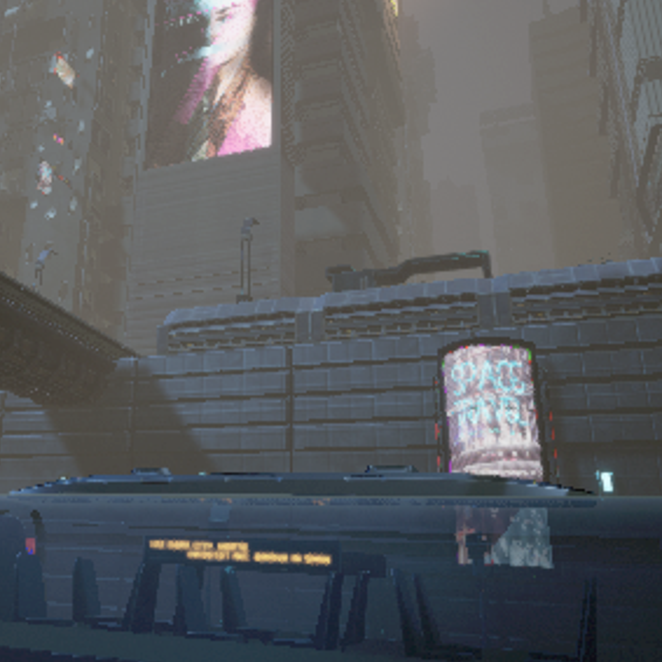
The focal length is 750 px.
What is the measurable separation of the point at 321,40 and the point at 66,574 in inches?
1404

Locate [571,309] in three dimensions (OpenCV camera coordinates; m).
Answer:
(7.09, -0.72, 25.25)

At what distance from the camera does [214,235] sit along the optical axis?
41.4 m

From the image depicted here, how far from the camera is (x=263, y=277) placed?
131ft

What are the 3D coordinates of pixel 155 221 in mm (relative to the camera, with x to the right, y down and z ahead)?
(-10444, -6507, 42669)

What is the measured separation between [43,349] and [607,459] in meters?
17.1

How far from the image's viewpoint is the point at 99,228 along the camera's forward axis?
4843 cm

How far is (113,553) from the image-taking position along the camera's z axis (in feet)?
83.3

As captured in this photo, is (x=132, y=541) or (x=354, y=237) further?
(x=354, y=237)

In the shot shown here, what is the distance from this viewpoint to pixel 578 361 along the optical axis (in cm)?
2404

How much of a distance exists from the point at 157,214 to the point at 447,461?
25870 mm

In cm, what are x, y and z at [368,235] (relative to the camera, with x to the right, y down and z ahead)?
(175, -553, 4378)

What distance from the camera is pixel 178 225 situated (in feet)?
138

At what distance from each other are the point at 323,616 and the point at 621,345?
1902 cm

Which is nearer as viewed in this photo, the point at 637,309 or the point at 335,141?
the point at 637,309

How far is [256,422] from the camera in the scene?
25.7 metres

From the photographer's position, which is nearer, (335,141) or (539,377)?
(539,377)

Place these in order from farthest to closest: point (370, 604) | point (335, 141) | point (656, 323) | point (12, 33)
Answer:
point (12, 33)
point (335, 141)
point (656, 323)
point (370, 604)

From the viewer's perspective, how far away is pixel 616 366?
78.0 feet

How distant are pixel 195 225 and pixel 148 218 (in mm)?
3213

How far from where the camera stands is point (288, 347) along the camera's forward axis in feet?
86.8

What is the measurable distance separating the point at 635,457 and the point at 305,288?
22424 mm

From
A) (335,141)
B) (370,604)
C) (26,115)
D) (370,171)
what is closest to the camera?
(370,604)
